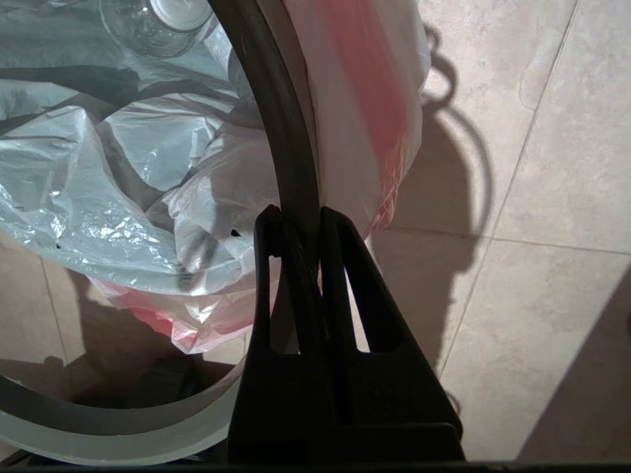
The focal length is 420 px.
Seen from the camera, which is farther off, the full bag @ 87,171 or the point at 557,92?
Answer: The point at 557,92.
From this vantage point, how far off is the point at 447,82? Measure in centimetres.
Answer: About 45.3 cm.
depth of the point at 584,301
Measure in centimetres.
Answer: About 58.9 cm.
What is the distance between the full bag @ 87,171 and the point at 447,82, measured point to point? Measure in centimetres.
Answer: About 36.6 cm.
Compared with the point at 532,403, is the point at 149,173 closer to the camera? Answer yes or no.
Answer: Yes.
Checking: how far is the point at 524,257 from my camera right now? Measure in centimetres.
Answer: About 55.7 cm.
